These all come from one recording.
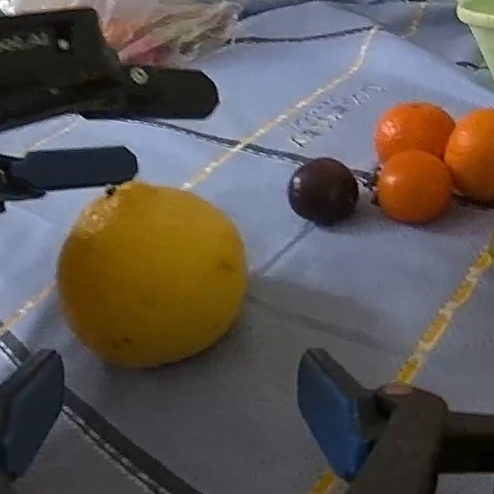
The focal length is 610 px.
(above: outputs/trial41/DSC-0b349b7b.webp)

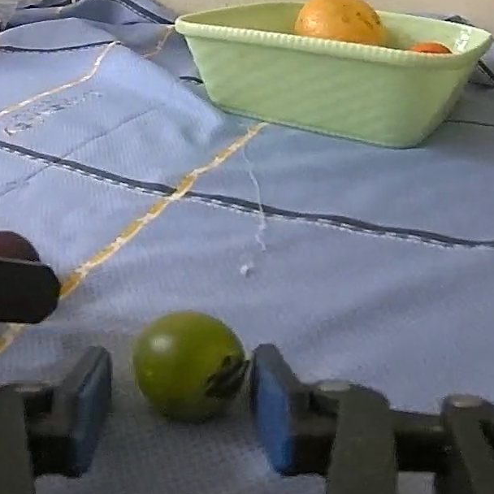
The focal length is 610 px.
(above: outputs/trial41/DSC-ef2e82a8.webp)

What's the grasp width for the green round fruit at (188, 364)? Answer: 2.6cm
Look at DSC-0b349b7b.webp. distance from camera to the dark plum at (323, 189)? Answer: 24.5cm
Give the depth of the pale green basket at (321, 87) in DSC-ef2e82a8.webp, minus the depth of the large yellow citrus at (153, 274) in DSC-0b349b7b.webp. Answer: 11.8cm
